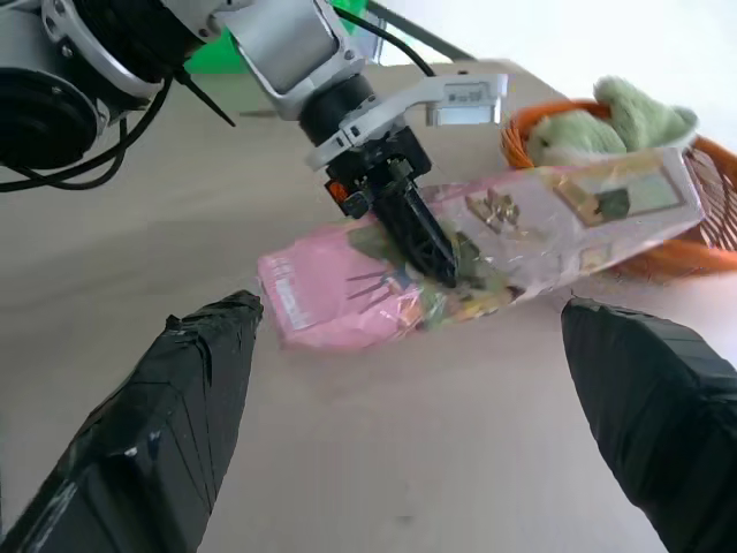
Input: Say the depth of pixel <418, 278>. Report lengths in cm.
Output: 26.1
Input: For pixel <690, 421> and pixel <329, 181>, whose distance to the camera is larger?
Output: pixel <329, 181>
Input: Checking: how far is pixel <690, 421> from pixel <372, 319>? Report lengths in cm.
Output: 19.6
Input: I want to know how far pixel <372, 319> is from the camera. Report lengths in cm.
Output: 25.4
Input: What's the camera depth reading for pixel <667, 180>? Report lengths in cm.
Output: 27.5
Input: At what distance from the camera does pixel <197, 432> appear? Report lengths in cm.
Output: 6.8
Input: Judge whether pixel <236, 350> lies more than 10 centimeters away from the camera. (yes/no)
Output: no
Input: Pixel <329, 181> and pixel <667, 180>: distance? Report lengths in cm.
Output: 20.5
